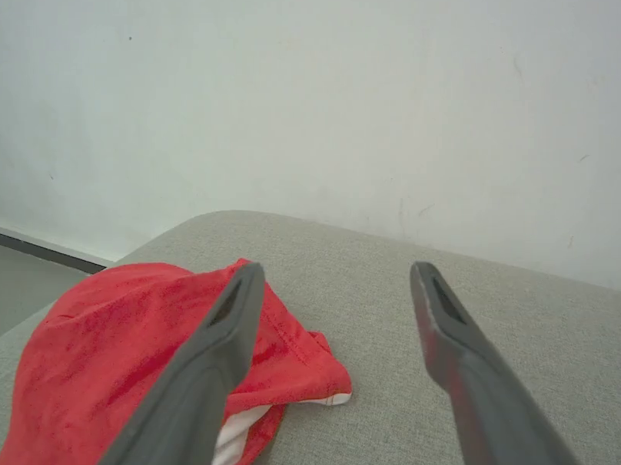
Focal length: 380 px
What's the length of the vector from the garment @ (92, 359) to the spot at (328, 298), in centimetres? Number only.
18.4
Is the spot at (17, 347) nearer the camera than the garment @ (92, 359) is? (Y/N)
N.
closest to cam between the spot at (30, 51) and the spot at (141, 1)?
spot at (141, 1)
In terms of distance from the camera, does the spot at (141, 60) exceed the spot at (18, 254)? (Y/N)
N.
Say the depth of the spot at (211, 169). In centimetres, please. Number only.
74.7
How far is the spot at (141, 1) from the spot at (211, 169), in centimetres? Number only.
30.0
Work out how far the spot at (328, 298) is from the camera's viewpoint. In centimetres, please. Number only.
35.3
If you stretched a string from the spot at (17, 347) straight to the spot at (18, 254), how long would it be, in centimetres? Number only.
109.5
